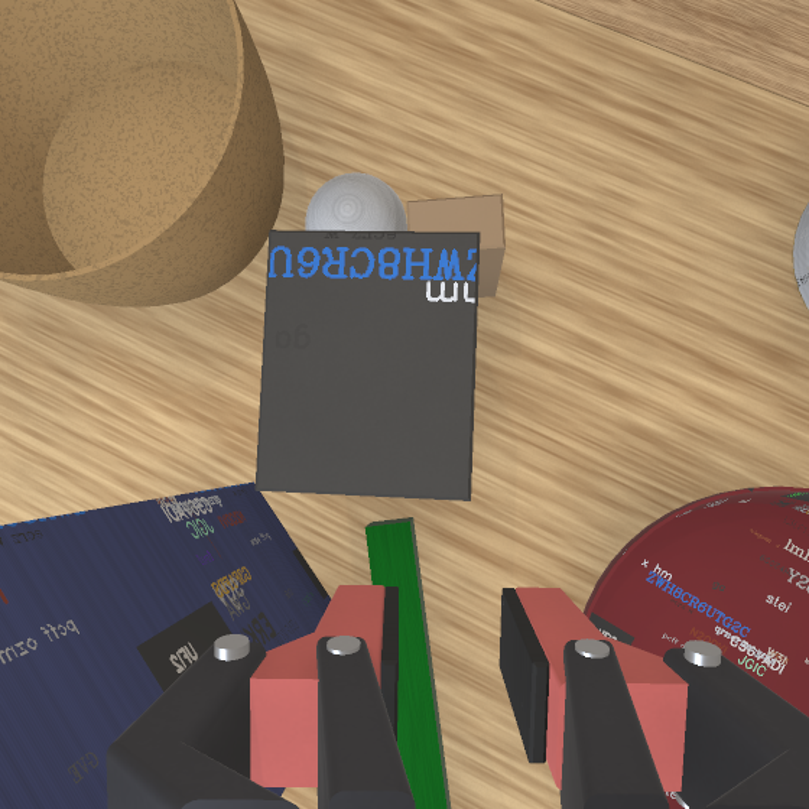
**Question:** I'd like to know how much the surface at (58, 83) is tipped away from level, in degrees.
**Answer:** 76

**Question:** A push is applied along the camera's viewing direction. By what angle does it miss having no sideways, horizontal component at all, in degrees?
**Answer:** 6

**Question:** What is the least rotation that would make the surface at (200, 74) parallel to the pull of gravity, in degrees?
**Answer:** 89

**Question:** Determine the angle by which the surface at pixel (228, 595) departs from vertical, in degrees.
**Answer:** 0

